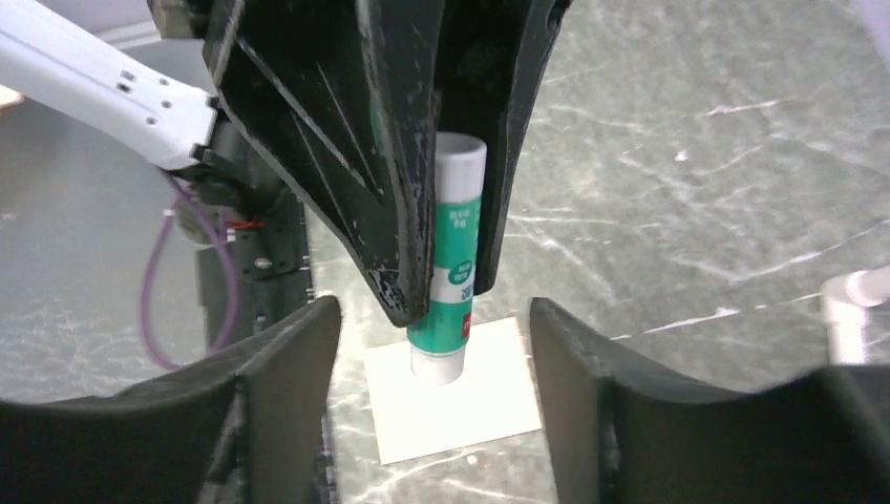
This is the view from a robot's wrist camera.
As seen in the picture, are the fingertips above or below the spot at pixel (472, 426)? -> Above.
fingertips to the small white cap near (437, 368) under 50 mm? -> Yes.
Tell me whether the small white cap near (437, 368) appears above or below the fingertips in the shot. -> Below.
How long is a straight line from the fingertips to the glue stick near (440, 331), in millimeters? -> 20 mm.
